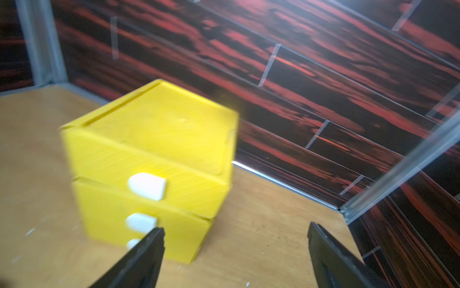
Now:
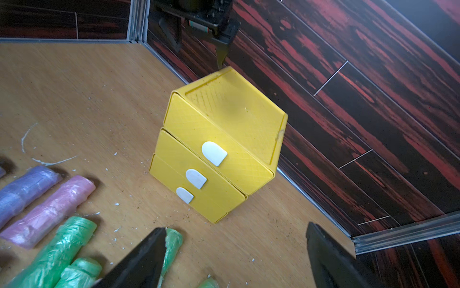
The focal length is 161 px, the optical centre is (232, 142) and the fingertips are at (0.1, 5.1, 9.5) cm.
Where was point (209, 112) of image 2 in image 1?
[127, 138]
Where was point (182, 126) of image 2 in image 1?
[96, 167]
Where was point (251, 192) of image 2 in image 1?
[214, 214]
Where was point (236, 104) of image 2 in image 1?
[168, 118]
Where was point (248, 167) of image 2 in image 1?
[197, 187]
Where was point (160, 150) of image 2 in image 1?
[87, 205]
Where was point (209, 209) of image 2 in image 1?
[176, 250]
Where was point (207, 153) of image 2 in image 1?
[141, 188]
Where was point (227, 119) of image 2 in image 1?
[156, 139]
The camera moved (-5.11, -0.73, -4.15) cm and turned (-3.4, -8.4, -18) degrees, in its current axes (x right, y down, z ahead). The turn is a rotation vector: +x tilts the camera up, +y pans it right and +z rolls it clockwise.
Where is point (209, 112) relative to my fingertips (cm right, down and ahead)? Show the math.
Same point in image 1: (127, 138)
Lens distortion: small
With the camera's turn undone = (127, 138) rotated by (3.4, 8.4, 18) degrees = (164, 103)
Disparity in x = 164 − 209 = -45 px
Pixels from centre = 164 − 232 = -68 px
Depth = (focal length × move right − pixels from centre × move ahead) / disparity = (161 × (-5.11) − (-68) × (-4.15)) / (-45) = (-822.71 − 282.2) / (-45) = -1104.91 / (-45) = 24.6 cm
Right of the camera ≈ -3.5 cm
Down from the camera ≈ -4.3 cm
Offset = (right, down, depth) − fingertips = (-3.5, -4.3, 24.6) − (0.1, 5.1, 9.5) = (-3.6, -9.4, 15.1) cm
Would the fingertips close on that exact spot? no
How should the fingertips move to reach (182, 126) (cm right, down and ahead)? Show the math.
Same point in image 1: (96, 167)
Lens distortion: small
With the camera's turn undone = (96, 167) rotated by (3.4, 8.4, 18) degrees = (132, 120)
Disparity in x = 132 − 182 = -50 px
Pixels from centre = 132 − 232 = -100 px
Depth = (focal length × move right − pixels from centre × move ahead) / disparity = (161 × (-5.11) − (-100) × (-4.15)) / (-50) = (-822.71 − 415) / (-50) = -1237.71 / (-50) = 24.8 cm
Right of the camera ≈ -7.8 cm
Down from the camera ≈ -2.3 cm
Offset = (right, down, depth) − fingertips = (-7.8, -2.3, 24.8) − (0.1, 5.1, 9.5) = (-7.9, -7.4, 15.3) cm
Would the fingertips close on that exact spot? no
